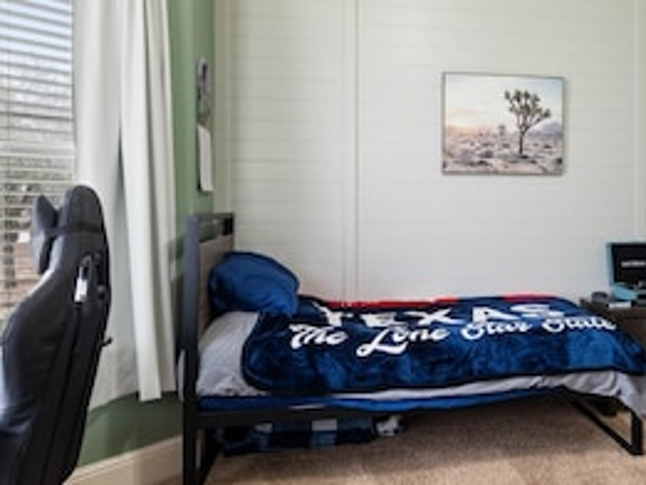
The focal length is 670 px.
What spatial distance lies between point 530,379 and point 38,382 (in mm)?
1896

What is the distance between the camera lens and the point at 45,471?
170cm

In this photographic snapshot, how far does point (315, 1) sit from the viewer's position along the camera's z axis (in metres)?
3.66

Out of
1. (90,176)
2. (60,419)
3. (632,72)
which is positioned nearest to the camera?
(60,419)

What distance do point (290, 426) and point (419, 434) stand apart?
2.03 ft

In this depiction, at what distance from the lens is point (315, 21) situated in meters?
3.68

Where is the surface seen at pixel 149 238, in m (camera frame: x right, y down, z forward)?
(-0.63, -0.03, 2.85)

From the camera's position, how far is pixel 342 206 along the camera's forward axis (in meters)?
3.76

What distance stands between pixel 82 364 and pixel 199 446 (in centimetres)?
144

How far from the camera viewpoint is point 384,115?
3.71m

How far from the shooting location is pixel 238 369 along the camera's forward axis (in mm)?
2817

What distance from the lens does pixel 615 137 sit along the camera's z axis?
3.68m

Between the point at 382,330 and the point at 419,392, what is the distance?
1.04ft

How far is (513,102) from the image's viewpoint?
12.0 feet

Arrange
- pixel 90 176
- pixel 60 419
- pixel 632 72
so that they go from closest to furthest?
pixel 60 419 < pixel 90 176 < pixel 632 72

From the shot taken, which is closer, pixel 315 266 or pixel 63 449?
pixel 63 449

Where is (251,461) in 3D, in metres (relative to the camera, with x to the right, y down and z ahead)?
(-0.27, 0.95, 3.18)

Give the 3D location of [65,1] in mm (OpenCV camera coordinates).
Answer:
(-921, -925, 2794)

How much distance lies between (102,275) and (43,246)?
0.14 m

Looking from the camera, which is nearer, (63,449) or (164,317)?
(63,449)

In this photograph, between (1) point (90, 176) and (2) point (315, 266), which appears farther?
(2) point (315, 266)

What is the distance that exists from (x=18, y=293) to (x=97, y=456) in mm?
711

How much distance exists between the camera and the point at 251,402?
2.83 metres
